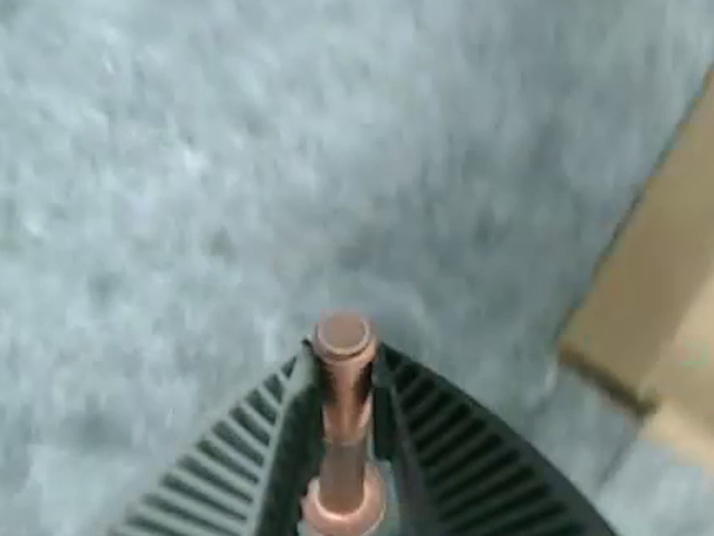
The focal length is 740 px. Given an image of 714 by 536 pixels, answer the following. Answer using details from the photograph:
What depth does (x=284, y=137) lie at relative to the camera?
0.520 feet

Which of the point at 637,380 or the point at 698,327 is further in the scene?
the point at 698,327

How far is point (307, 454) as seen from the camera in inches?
4.57

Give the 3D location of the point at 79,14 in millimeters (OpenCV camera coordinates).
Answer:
(-53, -48, 149)

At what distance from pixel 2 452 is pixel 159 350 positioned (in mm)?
37

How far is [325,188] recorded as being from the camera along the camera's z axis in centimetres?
16.1

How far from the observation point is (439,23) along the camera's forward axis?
160mm

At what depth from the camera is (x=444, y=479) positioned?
10.0 cm

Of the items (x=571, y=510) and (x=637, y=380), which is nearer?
(x=571, y=510)

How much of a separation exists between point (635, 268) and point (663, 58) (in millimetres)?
48

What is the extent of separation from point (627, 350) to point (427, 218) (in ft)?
0.169

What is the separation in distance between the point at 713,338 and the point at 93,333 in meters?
0.146

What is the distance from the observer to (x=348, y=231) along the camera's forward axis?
0.163 m

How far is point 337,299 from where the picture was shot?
0.541 feet

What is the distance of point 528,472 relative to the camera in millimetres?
98

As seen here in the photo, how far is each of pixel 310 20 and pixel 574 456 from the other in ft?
0.387

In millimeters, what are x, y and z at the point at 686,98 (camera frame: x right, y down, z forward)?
(76, -39, 168)

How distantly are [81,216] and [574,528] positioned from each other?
0.112 m

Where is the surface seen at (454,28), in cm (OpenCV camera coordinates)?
(2.1, -5.1, 16.0)

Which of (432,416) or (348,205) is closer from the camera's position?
(432,416)

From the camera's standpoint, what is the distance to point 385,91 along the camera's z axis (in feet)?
0.526

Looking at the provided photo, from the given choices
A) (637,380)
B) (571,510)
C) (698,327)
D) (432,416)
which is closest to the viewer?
(571,510)

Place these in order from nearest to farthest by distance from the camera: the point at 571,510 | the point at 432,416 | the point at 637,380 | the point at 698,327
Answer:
the point at 571,510 → the point at 432,416 → the point at 637,380 → the point at 698,327
